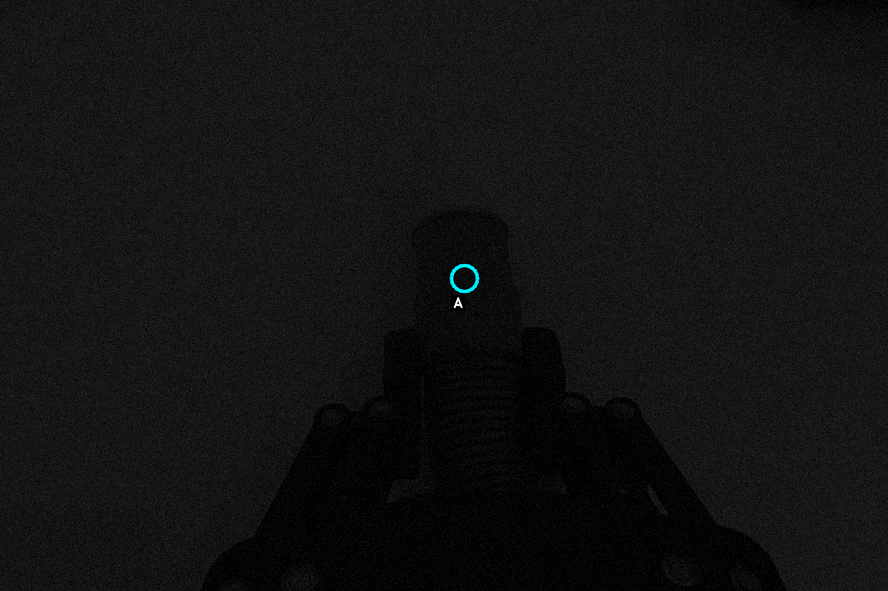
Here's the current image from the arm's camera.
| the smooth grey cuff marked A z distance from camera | 0.16 m. |
